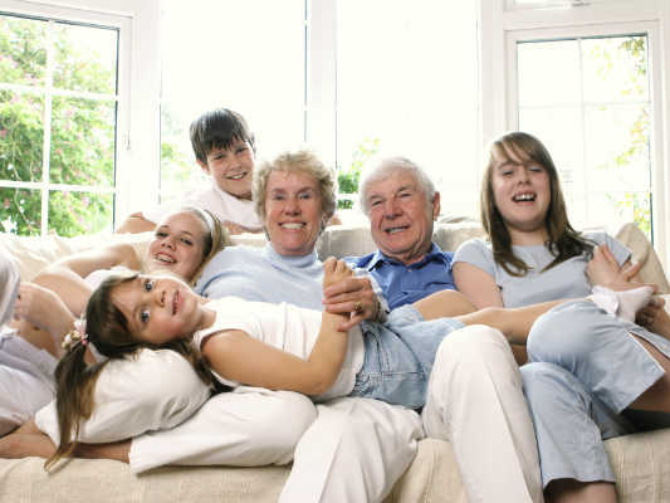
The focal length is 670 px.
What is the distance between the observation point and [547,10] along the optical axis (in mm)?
3721

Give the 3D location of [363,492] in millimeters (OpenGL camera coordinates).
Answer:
(44, -367, -1028)

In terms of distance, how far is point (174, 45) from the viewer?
3628 millimetres

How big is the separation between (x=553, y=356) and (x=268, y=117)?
277cm

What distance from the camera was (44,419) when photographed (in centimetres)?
116

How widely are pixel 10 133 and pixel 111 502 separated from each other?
8.99 feet

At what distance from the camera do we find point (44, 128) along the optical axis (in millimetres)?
3369

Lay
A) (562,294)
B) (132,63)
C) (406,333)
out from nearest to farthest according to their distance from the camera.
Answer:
(406,333) < (562,294) < (132,63)

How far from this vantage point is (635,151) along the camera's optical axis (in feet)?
12.1

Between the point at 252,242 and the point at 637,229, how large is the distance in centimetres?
113

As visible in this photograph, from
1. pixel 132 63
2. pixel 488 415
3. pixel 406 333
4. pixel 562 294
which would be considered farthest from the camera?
pixel 132 63

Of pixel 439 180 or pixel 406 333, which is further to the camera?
pixel 439 180

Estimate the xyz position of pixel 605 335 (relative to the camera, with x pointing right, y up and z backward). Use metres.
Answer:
(0.46, -0.14, -1.15)

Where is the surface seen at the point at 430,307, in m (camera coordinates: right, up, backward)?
(0.23, -0.13, -1.60)

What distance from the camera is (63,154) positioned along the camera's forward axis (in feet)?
11.2

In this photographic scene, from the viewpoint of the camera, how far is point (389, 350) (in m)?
1.36

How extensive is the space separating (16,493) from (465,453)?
2.40ft

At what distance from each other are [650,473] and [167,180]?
2.93m

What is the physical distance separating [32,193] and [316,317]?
2.50 meters

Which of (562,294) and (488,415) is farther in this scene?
(562,294)

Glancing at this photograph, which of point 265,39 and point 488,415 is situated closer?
point 488,415

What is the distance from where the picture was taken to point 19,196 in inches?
131

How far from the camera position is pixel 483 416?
1078mm
